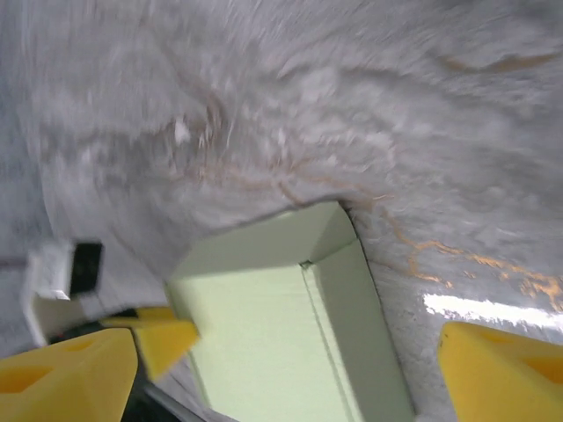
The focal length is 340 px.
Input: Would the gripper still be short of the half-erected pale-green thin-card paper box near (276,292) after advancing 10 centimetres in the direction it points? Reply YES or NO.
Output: NO
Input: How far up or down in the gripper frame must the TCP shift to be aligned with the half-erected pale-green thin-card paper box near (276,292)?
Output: down 3.4 centimetres
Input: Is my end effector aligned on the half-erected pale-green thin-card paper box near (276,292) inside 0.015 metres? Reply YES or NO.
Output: NO
